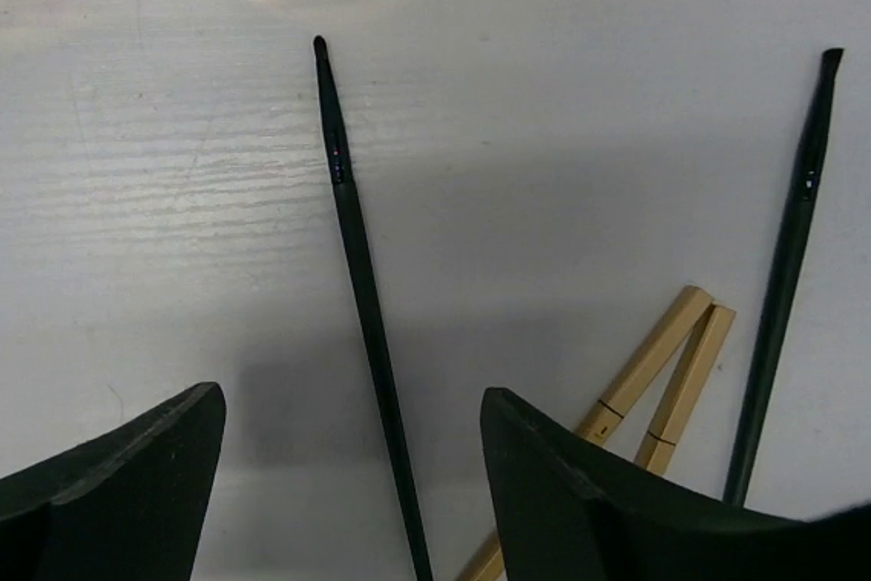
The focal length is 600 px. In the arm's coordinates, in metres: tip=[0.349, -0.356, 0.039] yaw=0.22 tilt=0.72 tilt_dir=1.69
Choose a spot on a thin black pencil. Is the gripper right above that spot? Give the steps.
Thin black pencil: pixel (335, 132)
Where the gripper would land: (348, 385)
Gap right in the picture ≈ -0.003 m
Gap up in the picture ≈ 0.065 m
Picture right, in the arm's axes = (cos(yaw), sin(yaw)) = (cos(0.22), sin(0.22)) = (0.976, 0.218)
Picture up, in the arm's axes = (-sin(yaw), cos(yaw)) = (-0.218, 0.976)
Move = gap right × picture right + gap up × picture up = -0.003 × (0.976, 0.218) + 0.065 × (-0.218, 0.976) = (-0.017, 0.063) m
New position = tip + move = (0.349, -0.356) + (-0.017, 0.063) = (0.332, -0.293) m
Length of the move = √((-0.017)² + 0.063²) = 0.065 m
Lined up (within 0.02 m)? 0.065 ≥ 0.02, so no
